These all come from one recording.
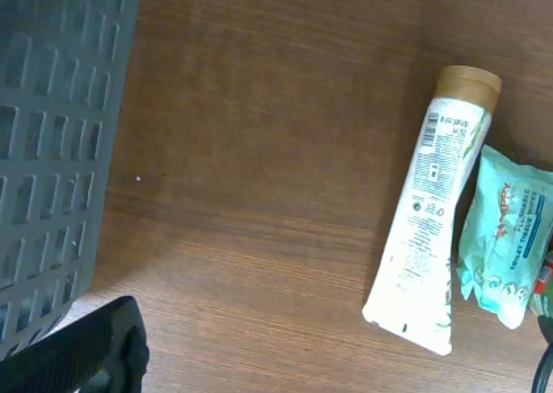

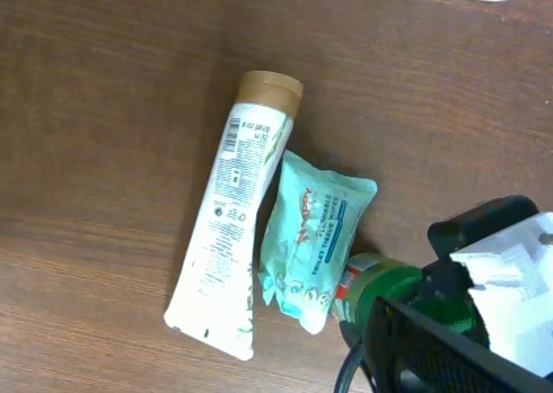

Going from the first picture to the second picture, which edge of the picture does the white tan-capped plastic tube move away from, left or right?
right
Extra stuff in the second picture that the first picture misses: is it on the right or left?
right
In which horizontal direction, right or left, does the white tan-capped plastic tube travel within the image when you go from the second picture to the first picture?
right
